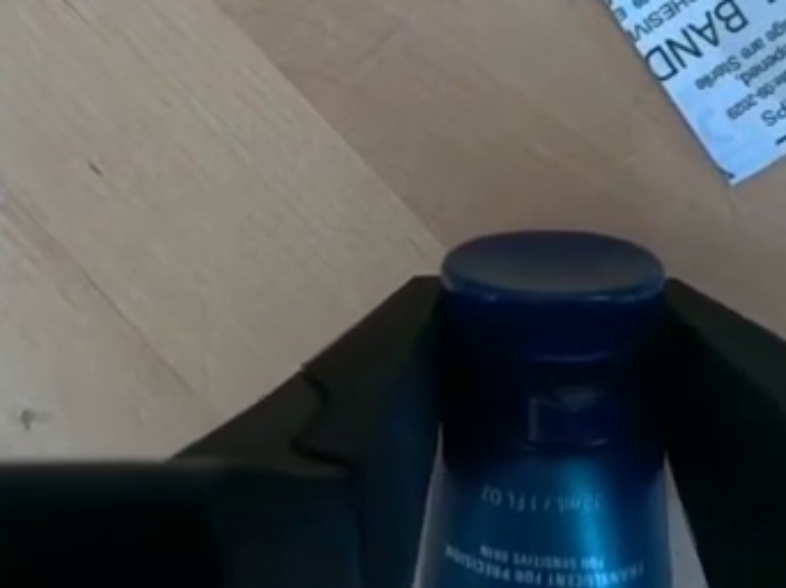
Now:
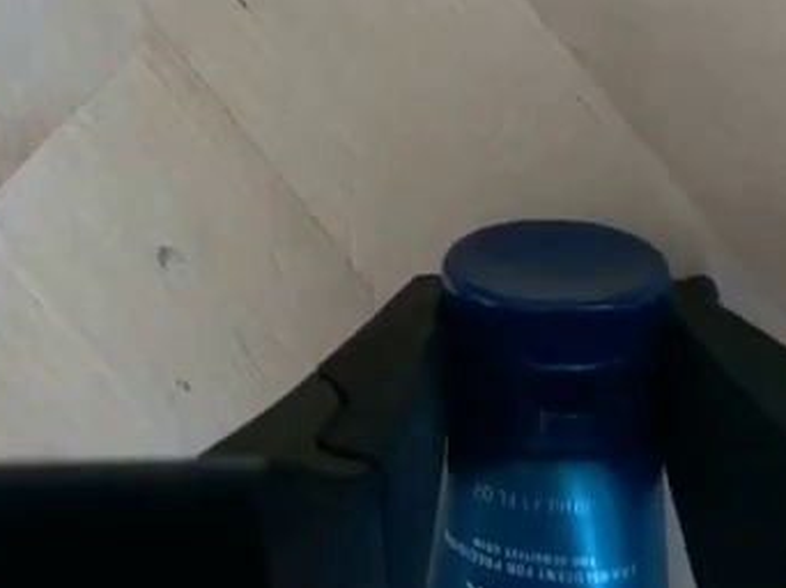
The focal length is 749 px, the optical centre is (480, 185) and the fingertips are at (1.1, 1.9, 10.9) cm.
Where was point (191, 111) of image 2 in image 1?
[47, 272]
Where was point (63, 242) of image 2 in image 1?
out of view
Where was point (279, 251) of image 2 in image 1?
[140, 404]
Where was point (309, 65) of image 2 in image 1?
[160, 223]
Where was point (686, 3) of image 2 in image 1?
[502, 152]
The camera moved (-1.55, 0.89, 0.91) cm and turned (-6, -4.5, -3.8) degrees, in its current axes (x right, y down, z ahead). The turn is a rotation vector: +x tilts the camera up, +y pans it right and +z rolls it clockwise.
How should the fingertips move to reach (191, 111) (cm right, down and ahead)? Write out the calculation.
Same point in image 1: (47, 272)
Lens distortion: small
Corrected for the turn = (47, 272) rotated by (6, 4.5, 3.8) degrees = (122, 166)
Parallax in x = 122 - 191 = -69 px
Pixels from centre = 122 - 480 = -358 px
Depth = (focal length * move right - pixels from centre * move ahead) / parallax = (749 * (-1.55) - (-358) * 0.91) / (-69) = (-1160.95 - (-325.78)) / (-69) = -835.17 / (-69) = 12.1 cm
Right of the camera = (x - centre x) * depth / focal length = (191 - 480) * 12.1 / 749 = -4.7 cm
Down from the camera = (y - centre y) * depth / focal length = (111 - 185) * 12.1 / 749 = -1.2 cm
From the fingertips = (right, down, depth) - fingertips = (-4.7, -1.2, 12.1) - (1.1, 1.9, 10.9) = (-5.8, -3.1, 1.2) cm
Between the fingers? no
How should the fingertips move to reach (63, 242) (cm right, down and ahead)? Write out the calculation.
Same point in image 1: out of view, so can't triangulate
Depth ≈ 12.8 cm
Right of the camera = (x - centre x) * depth / focal length = (63 - 480) * 12.8 / 749 = -7.1 cm
Down from the camera = (y - centre y) * depth / focal length = (242 - 185) * 12.8 / 749 = 1.0 cm
From the fingertips = (right, down, depth) - fingertips = (-7.1, 1.0, 12.8) - (1.1, 1.9, 10.9) = (-8.2, -0.9, 1.9) cm
Between the fingers? no
